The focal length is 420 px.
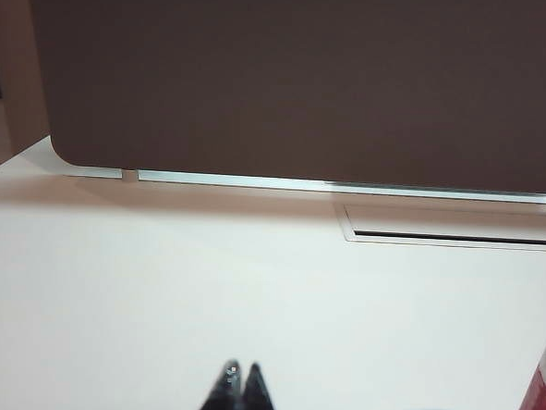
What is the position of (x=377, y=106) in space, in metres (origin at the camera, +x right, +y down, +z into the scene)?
(0.146, -0.137, 0.587)

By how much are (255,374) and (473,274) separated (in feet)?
0.937

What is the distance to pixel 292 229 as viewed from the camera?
0.537m

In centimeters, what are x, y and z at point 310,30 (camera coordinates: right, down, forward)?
(4.8, -22.2, 53.7)

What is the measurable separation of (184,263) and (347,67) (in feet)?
1.089

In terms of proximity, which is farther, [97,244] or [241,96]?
[241,96]

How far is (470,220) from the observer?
601 millimetres

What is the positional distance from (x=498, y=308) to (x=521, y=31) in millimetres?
362

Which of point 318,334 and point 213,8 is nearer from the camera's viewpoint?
point 318,334

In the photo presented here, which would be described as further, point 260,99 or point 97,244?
point 260,99

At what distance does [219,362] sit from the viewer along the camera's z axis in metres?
0.328

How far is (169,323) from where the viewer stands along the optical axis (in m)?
0.365

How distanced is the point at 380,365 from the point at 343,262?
0.154m

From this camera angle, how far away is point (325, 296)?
412 millimetres

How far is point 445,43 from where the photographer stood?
1.785 feet

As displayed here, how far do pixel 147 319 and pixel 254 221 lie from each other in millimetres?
218

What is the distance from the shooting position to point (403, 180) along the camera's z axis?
2.126ft

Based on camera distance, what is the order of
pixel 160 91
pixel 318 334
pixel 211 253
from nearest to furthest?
pixel 318 334 → pixel 211 253 → pixel 160 91

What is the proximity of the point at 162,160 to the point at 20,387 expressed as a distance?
0.386 metres

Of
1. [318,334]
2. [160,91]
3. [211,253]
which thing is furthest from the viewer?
[160,91]

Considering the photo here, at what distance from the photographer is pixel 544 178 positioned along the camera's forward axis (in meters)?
0.645

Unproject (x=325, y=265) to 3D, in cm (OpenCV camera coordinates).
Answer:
(5.9, 6.7, 46.4)

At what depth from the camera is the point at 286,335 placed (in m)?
0.358
